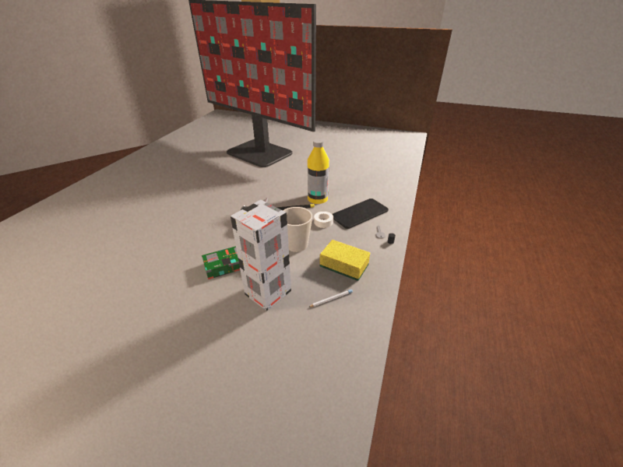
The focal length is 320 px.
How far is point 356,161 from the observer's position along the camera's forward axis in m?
1.205

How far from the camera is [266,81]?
105.9 cm

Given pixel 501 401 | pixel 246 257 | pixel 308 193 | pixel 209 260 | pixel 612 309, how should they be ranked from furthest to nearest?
pixel 612 309 → pixel 501 401 → pixel 308 193 → pixel 209 260 → pixel 246 257

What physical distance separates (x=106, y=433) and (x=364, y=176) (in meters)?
0.936

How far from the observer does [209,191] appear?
1.030 m

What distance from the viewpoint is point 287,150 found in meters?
1.261

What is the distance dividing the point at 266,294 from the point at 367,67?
114.2 cm

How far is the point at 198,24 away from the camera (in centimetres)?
112.6

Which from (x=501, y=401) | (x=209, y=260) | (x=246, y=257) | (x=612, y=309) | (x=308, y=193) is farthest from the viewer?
(x=612, y=309)

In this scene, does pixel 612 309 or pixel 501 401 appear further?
pixel 612 309

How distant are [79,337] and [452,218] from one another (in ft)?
7.384

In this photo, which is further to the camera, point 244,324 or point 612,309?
point 612,309

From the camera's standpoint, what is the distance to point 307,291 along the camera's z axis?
2.279 feet

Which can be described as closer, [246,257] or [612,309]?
[246,257]

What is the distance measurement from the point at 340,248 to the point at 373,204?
10.46 inches

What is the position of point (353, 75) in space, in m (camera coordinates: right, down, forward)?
(0.182, -0.681, 1.396)

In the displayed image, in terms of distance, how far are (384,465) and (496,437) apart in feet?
1.427

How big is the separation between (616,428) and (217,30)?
203.0 cm

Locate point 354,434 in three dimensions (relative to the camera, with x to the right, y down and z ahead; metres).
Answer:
(0.063, 0.294, 0.473)

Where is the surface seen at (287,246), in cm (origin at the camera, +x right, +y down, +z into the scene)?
(-4.5, 2.4, 61.7)

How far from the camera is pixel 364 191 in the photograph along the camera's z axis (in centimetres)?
103.2

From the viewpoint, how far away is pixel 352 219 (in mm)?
891

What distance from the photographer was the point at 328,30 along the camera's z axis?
133.0 cm
